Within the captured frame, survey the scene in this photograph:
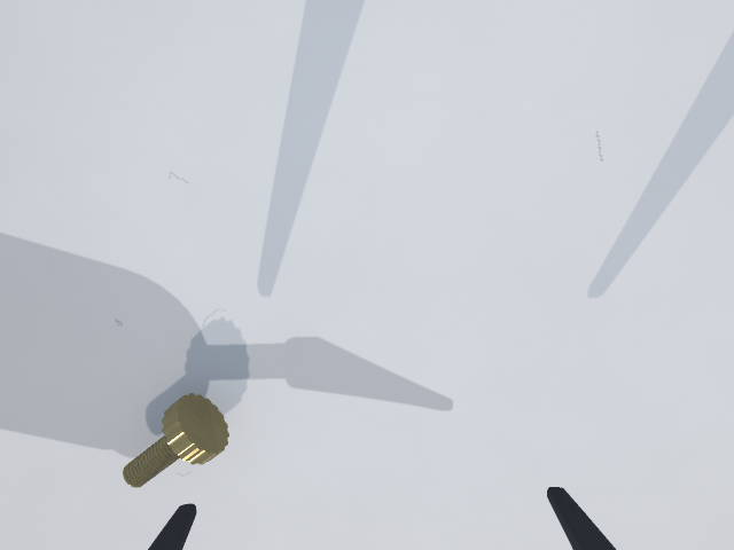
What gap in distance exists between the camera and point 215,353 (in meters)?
0.14

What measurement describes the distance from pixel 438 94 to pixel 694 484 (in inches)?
5.70

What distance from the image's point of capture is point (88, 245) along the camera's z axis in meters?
0.14

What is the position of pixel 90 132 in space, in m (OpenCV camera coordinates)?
(-0.070, -0.036, 0.126)

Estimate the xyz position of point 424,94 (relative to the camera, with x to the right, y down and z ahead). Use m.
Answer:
(0.014, -0.044, 0.122)

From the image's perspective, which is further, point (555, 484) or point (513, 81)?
point (555, 484)

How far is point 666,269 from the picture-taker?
0.14m

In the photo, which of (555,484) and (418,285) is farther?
(555,484)

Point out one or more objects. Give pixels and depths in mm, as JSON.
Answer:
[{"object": "bolt", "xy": [187, 438], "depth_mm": 132}]

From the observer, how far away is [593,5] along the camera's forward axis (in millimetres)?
116

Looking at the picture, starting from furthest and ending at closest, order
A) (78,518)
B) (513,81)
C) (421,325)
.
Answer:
(78,518) → (421,325) → (513,81)

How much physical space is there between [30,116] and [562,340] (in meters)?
0.15

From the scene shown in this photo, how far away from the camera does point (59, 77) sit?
12.2cm

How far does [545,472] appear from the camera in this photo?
15.8 centimetres

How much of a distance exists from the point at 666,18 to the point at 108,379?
17.5 cm

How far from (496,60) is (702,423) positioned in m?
0.12

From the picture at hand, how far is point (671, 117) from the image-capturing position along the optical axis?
124 mm

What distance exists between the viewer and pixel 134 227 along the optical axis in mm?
133
